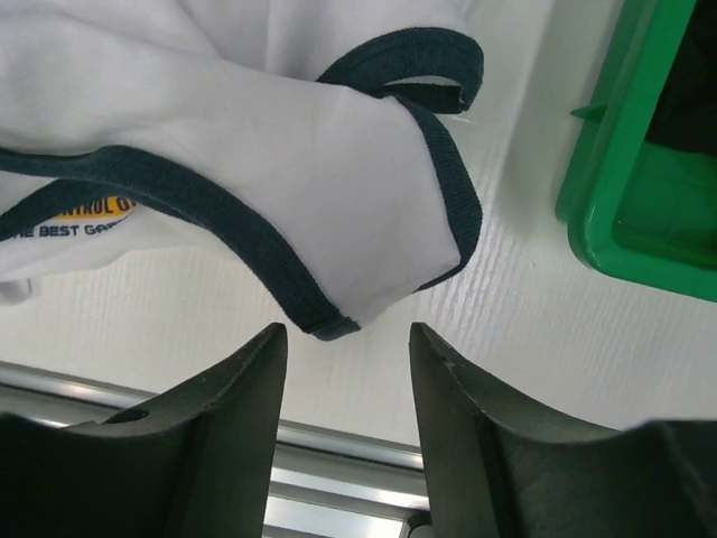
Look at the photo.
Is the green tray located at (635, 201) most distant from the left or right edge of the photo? left
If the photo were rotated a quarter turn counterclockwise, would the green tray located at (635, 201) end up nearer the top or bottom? top
